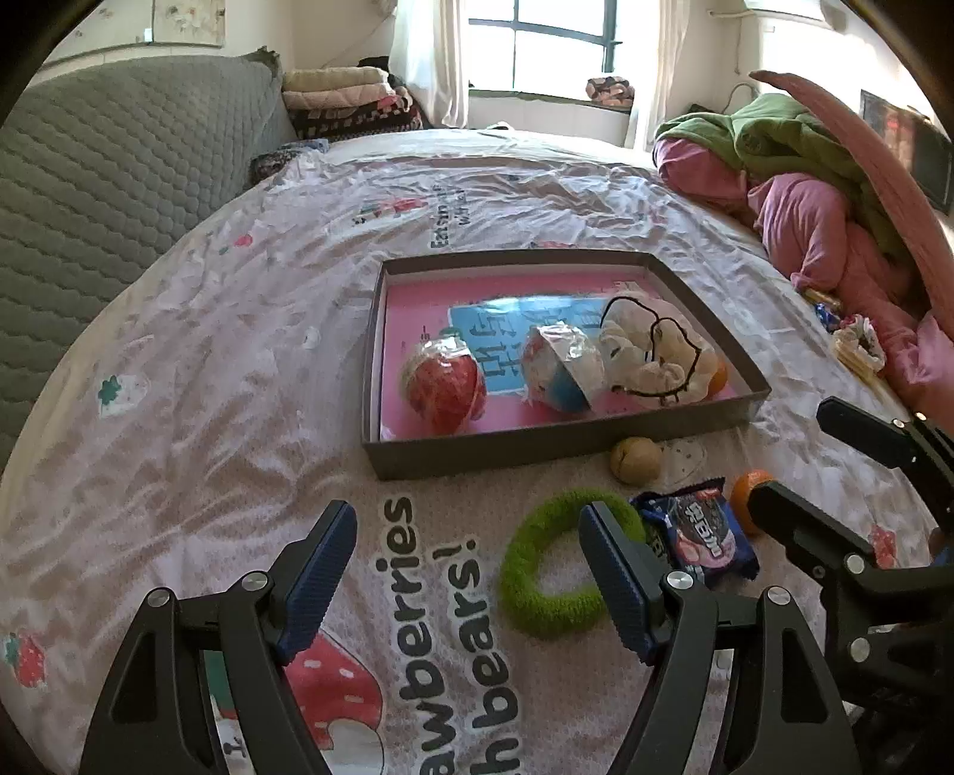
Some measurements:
Query: From the camera, how far is the shallow grey box? Tell me briefly.
Result: The shallow grey box appears at a camera distance of 207 millimeters.
Query: the red ball how wide
Tell me briefly.
Result: To fit around the red ball, the fingers should spread 43 millimeters.
Query: what is distance of the orange @ (746, 483) to the camera
Tell me briefly.
Result: Along the camera's viewing axis, the orange @ (746, 483) is 177 millimeters out.
